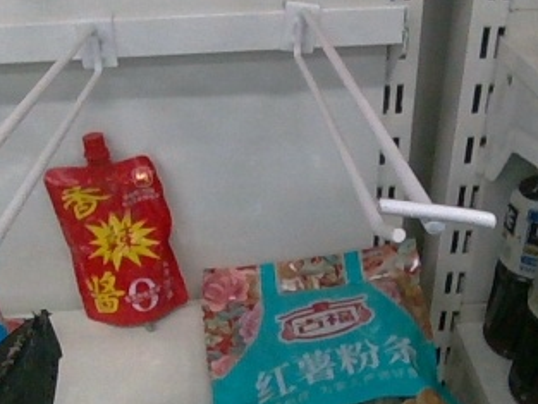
Please work out how wide the red sauce pouch at (109, 203) is. (in centimeters)
8.9
Tell me the distance from the viewpoint to the red sauce pouch at (109, 203). (in centimeters)
57.6
